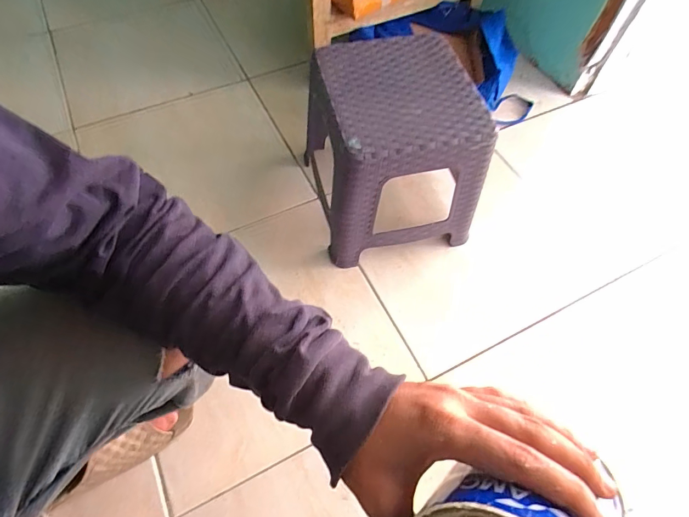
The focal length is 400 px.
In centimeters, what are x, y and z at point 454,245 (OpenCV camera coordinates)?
(20.7, -2.5, 75.9)

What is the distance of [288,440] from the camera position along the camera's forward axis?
0.57 meters

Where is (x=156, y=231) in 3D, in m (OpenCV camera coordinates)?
(-0.126, -0.018, 0.269)

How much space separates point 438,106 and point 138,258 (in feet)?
1.60

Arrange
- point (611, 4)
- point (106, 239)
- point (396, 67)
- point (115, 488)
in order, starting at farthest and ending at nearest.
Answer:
point (611, 4) > point (396, 67) > point (115, 488) > point (106, 239)

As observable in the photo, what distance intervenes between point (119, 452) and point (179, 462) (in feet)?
0.26

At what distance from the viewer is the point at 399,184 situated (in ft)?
2.88

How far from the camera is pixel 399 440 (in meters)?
0.22

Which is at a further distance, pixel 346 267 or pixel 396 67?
pixel 346 267

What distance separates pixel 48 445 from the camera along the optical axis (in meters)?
0.33

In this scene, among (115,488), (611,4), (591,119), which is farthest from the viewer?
(591,119)

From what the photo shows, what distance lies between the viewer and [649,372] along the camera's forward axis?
861mm

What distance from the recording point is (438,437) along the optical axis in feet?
0.69

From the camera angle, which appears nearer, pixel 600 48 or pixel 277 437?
pixel 277 437

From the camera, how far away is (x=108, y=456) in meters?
0.52

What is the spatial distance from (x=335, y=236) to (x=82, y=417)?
0.46m

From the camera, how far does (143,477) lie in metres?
0.55

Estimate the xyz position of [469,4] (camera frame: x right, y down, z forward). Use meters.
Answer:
(0.334, -0.679, 1.078)

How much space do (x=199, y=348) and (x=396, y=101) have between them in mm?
472

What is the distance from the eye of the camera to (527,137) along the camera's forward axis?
3.237ft

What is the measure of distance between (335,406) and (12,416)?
272mm

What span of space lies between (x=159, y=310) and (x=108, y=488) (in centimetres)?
44.1

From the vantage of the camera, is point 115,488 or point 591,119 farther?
point 591,119
